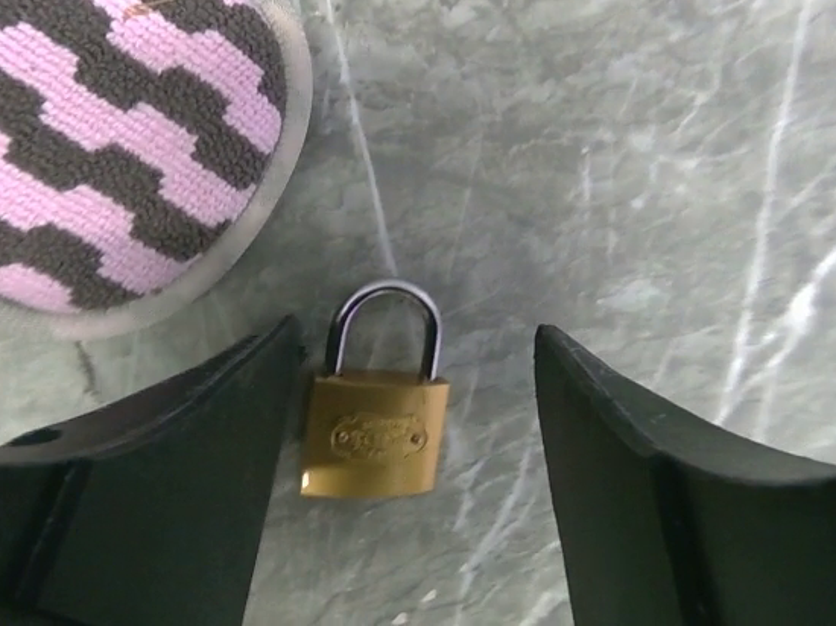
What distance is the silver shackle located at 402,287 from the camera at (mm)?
About 162 millimetres from the camera.

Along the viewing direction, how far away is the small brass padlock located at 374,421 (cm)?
Around 15.4 centimetres.

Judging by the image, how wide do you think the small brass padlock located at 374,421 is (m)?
Somewhere near 0.036 metres.

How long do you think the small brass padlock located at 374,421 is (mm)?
It comes to about 57 millimetres.

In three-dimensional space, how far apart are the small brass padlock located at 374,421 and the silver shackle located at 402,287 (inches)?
Roughly 1.4 inches in a straight line.

